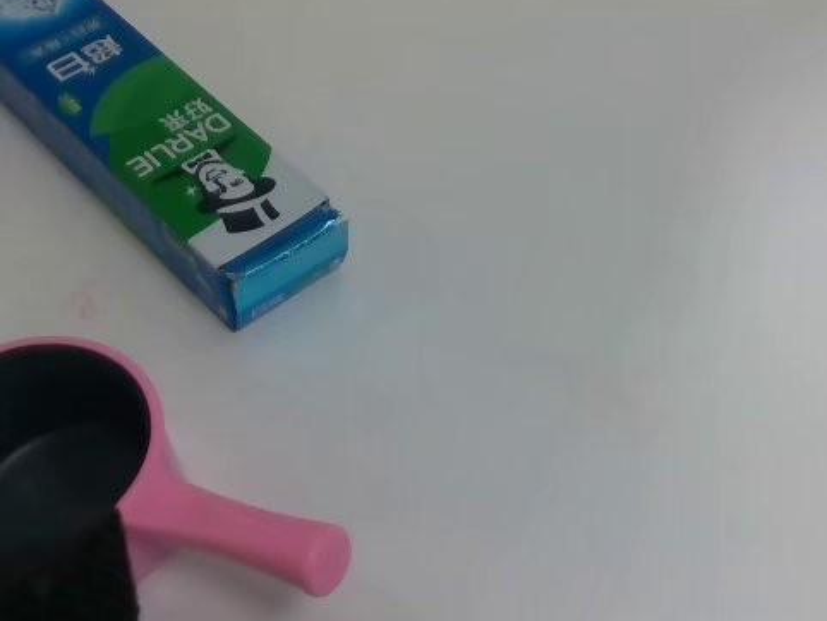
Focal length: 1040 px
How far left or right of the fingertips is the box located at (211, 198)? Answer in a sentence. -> Centering the tool tip on the box located at (211, 198) calls for a sideways translation of 0.132 meters left.
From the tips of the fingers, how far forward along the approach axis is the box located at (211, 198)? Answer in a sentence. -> The along-axis distance from the fingertips to the box located at (211, 198) works out to 0.320 meters.
